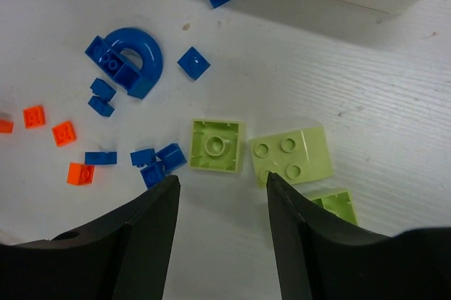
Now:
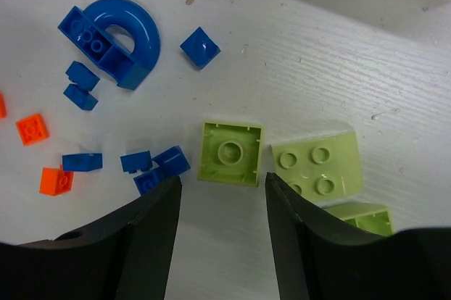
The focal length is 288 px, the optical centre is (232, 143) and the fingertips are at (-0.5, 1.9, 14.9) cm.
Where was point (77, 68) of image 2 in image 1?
[99, 83]
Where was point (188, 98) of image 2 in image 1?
[185, 104]
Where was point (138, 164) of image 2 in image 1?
[144, 158]
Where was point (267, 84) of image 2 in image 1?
[248, 90]
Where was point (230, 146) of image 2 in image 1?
[215, 139]
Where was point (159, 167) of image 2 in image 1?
[161, 160]
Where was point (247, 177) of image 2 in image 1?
[228, 165]
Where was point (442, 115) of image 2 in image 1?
[401, 111]
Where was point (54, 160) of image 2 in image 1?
[79, 157]
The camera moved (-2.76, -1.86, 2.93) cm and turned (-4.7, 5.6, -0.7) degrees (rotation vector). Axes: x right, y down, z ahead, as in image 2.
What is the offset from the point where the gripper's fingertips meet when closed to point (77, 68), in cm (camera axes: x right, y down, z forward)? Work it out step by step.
Match in image 1: (99, 83)
Lens distortion: small, but the shift is too small to rely on once the turn is undone
Depth by eye ≈ 16.8 cm
Right of the camera ≈ -9.2 cm
Down from the camera ≈ -4.4 cm
Offset = (right, down, depth) − fingertips = (-9.2, -4.4, 16.8) − (-0.5, 1.9, 14.9) = (-8.7, -6.3, 1.9) cm
Between the fingers? no
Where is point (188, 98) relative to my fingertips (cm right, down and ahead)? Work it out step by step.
Match in image 1: (185, 104)
Lens distortion: small
Without the rotation = (185, 104) rotated by (4.7, -5.6, 0.7) degrees = (155, 78)
Disparity in x = 155 − 188 = -33 px
Pixels from centre = 155 − 232 = -77 px
Depth = (focal length × move right − pixels from centre × move ahead) ÷ disparity = (288 × (-2.76) − (-77) × 2.93) ÷ (-33) = (-794.88 − (-225.61)) ÷ (-33) = -569.27 ÷ (-33) = 17.3 cm
Right of the camera = (x − centre x) × depth ÷ focal length = (188 − 232) × 17.3 ÷ 288 = -2.6 cm
Down from the camera = (y − centre y) × depth ÷ focal length = (98 − 143) × 17.3 ÷ 288 = -2.7 cm
Offset = (right, down, depth) − fingertips = (-2.6, -2.7, 17.3) − (-0.5, 1.9, 14.9) = (-2.1, -4.6, 2.4) cm
Between the fingers? no
